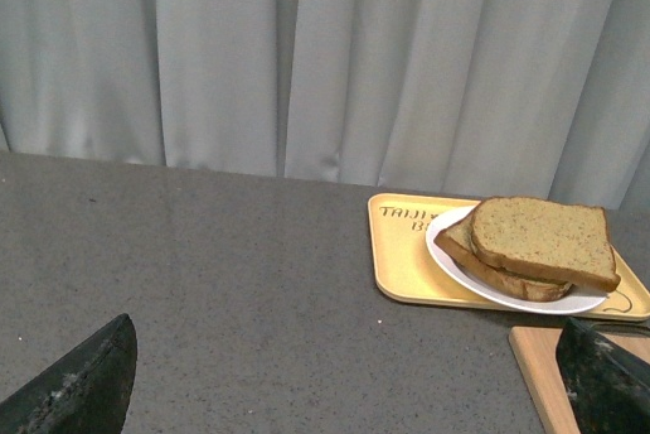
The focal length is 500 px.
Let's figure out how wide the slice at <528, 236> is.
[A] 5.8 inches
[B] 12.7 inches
A

